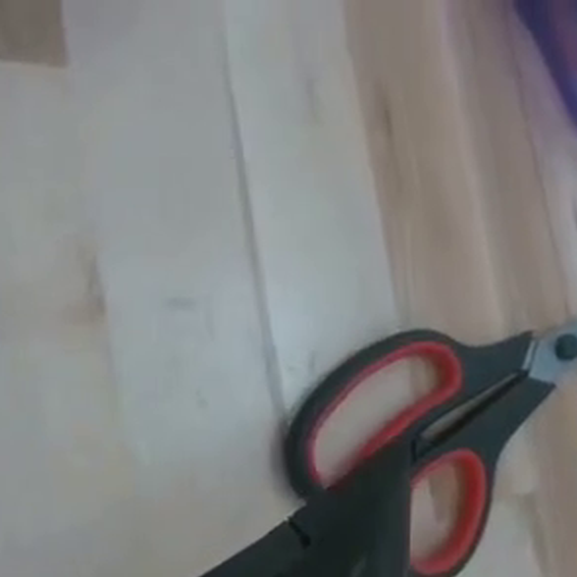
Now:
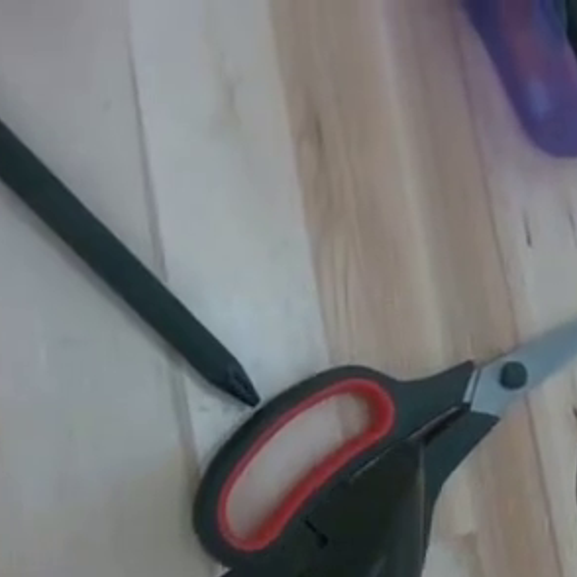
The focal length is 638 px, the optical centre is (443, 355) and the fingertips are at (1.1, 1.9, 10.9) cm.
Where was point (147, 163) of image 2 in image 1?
[238, 148]
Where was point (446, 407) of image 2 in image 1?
[506, 373]
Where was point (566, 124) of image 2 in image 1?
out of view
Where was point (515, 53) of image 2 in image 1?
[563, 47]
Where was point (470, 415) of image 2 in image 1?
[527, 382]
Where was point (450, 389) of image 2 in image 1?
[510, 357]
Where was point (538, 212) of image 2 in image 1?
out of view
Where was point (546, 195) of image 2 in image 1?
out of view
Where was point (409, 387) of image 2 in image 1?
[474, 352]
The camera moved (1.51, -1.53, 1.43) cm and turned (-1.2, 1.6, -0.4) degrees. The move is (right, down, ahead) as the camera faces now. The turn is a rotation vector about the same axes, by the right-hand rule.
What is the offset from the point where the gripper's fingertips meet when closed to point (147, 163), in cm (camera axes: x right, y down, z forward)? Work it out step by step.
In image 1: (238, 148)
Lens distortion: small
With the camera's turn undone = (238, 148) rotated by (1.2, -1.6, 0.4) degrees = (218, 130)
Shift in x = 218 - 147 = 71 px
Pixels from centre = 218 - 443 = -225 px
Depth = (focal length * move right - pixels from centre * move ahead) / shift = (638 * 1.51 - (-225) * 1.43) / 71 = (963.38 - (-321.75)) / 71 = 1285.13 / 71 = 18.1 cm
Right of the camera = (x - centre x) * depth / focal length = (147 - 443) * 18.1 / 638 = -8.4 cm
Down from the camera = (y - centre y) * depth / focal length = (163 - 355) * 18.1 / 638 = -5.4 cm
Offset = (right, down, depth) - fingertips = (-8.4, -5.4, 18.1) - (1.1, 1.9, 10.9) = (-9.5, -7.3, 7.2) cm
Would the fingertips close on that exact spot? no
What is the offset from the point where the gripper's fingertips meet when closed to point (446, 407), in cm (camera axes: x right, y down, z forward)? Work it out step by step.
In image 1: (506, 373)
Lens distortion: small
With the camera's turn undone = (506, 373) rotated by (1.2, -1.6, 0.4) degrees = (488, 360)
Shift in y = 360 - 407 = -47 px
Pixels from centre = 360 - 355 = 5 px
Depth = (focal length * move down - pixels from centre * move ahead) / shift = (638 * (-1.53) - 5 * 1.43) / (-47) = (-976.14 - 7.15) / (-47) = -983.29 / (-47) = 20.9 cm
Right of the camera = (x - centre x) * depth / focal length = (446 - 443) * 20.9 / 638 = 0.1 cm
Down from the camera = (y - centre y) * depth / focal length = (407 - 355) * 20.9 / 638 = 1.7 cm
Offset = (right, down, depth) - fingertips = (0.1, 1.7, 20.9) - (1.1, 1.9, 10.9) = (-1.0, -0.2, 10.0) cm
Would the fingertips close on that exact spot? no
